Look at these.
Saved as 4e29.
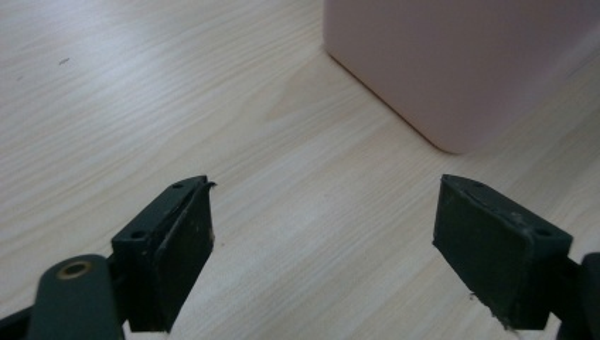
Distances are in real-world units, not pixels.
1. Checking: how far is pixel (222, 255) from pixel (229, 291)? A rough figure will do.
2 centimetres
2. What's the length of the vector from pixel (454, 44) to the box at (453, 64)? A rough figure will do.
1 centimetre
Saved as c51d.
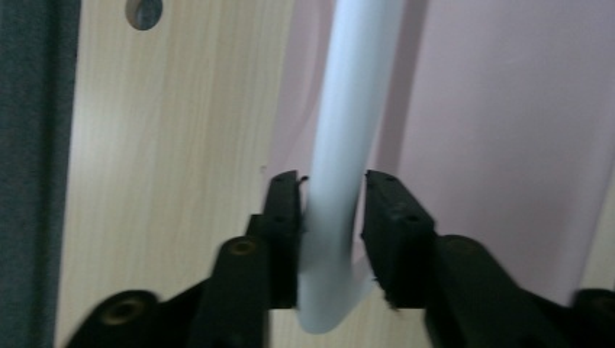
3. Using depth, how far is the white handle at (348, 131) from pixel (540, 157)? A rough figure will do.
27 centimetres
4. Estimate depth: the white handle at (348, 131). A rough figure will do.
9 centimetres
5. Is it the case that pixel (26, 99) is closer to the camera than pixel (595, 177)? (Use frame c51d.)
no
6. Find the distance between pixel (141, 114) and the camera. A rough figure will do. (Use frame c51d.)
37 centimetres
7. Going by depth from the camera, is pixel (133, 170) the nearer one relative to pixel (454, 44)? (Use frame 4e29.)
no
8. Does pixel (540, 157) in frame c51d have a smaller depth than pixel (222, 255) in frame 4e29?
no
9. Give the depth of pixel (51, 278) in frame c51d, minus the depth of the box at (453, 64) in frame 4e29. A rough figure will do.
104 centimetres
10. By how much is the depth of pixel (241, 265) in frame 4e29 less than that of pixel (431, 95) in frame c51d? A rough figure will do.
13 centimetres
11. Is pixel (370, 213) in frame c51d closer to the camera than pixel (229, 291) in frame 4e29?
yes
